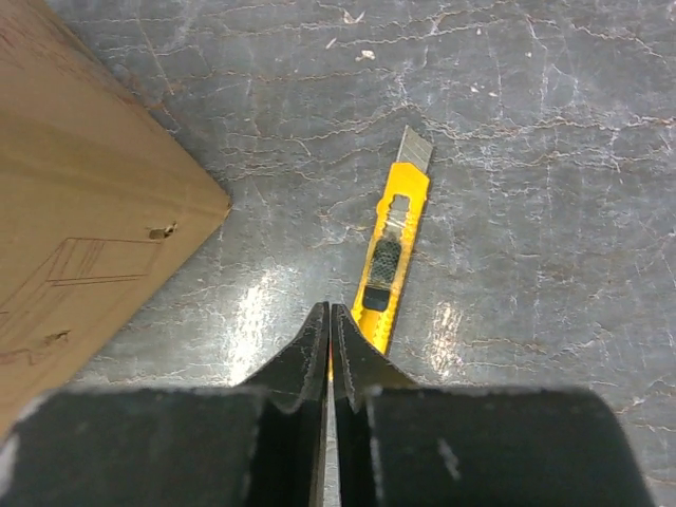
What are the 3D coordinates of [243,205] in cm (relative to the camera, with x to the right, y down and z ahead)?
(-5.6, -3.0, 24.9)

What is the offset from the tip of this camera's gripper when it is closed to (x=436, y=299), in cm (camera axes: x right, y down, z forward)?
(5.9, 0.5, 8.4)

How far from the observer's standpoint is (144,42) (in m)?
0.260

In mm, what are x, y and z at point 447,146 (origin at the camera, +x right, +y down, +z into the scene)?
(63, -61, 233)

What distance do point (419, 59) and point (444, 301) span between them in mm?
139

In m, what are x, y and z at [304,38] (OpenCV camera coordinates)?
(-0.019, -0.129, 0.246)

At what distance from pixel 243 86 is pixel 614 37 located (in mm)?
210

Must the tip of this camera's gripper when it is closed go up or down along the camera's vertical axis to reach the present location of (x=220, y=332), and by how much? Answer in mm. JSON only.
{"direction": "down", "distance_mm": 26}

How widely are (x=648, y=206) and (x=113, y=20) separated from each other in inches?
13.29

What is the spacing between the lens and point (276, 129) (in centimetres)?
24.7

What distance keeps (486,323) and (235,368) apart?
149mm

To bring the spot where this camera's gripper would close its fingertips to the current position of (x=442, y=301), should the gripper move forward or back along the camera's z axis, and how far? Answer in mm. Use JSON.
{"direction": "forward", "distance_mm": 83}

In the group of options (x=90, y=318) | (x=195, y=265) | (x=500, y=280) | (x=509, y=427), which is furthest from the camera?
(x=195, y=265)

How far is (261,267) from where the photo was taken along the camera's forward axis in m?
0.247

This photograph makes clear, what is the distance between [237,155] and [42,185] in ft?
0.484

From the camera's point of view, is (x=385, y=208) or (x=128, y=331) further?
(x=128, y=331)

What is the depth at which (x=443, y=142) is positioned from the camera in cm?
23.4

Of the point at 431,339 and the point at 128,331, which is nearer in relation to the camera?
the point at 431,339

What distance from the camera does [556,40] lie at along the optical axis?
0.741 ft

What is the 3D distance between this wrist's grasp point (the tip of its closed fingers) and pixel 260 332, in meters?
0.110

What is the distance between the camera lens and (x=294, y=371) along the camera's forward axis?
87 millimetres

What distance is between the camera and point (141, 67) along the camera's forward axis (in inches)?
10.24

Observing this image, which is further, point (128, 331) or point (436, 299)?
point (128, 331)

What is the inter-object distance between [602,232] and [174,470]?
24.8 cm

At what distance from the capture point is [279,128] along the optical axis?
247 millimetres

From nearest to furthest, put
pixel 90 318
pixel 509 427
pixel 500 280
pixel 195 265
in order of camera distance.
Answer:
pixel 509 427 → pixel 90 318 → pixel 500 280 → pixel 195 265

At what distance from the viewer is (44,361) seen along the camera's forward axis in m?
0.197
